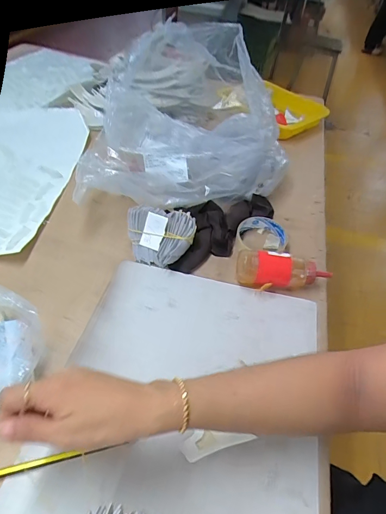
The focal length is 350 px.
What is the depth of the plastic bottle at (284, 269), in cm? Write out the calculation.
Edge pixels: (236, 271), (332, 274)
Actual span: about 14.3 cm
Apparent span = sqrt((332 - 236)^2 + (274 - 271)^2) = 96 px
Depth = focal length * actual span / apparent span = 350 * 14.3 / 96 = 52.1 cm
